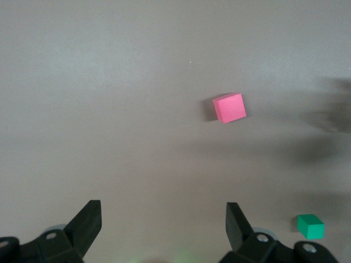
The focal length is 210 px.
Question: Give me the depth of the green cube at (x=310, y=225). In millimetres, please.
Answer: 620 mm

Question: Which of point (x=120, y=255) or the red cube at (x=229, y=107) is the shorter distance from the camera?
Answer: The red cube at (x=229, y=107)

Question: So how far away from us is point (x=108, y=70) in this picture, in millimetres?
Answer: 548 mm

